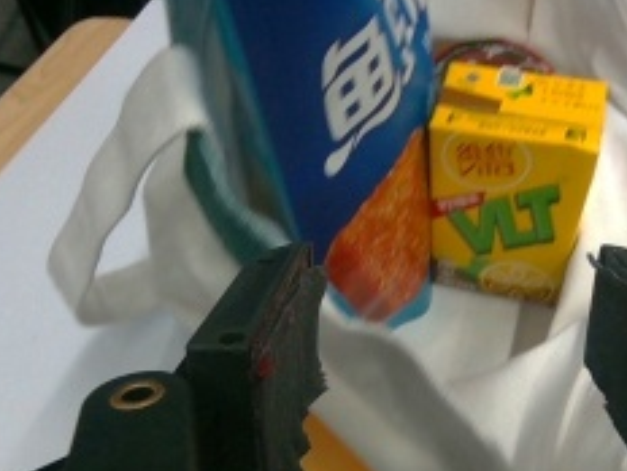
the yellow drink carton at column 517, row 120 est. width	6 cm.
